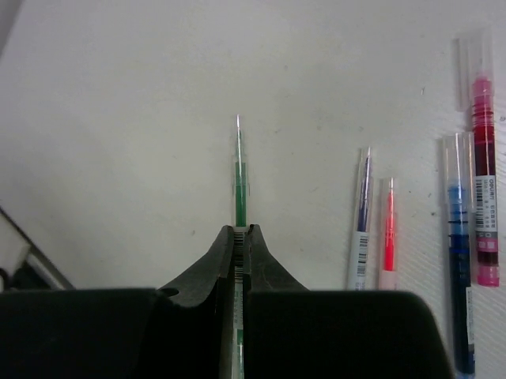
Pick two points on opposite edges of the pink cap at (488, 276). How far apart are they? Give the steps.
Real span ≈ 1.0 cm
Edge pixels: (488, 266), (488, 286)
Apparent span = 286 − 266 = 20 px
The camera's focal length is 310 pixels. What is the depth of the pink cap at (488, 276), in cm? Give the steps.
Distance from the camera = focal length × real span / apparent span = 310 × 1.0 / 20 = 15.5 cm
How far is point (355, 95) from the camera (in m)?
0.20
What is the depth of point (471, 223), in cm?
16.8
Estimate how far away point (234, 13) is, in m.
0.24
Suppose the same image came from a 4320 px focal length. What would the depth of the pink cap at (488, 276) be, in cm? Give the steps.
Distance from the camera = focal length × real span / apparent span = 4320 × 1.0 / 20 = 216.0 cm
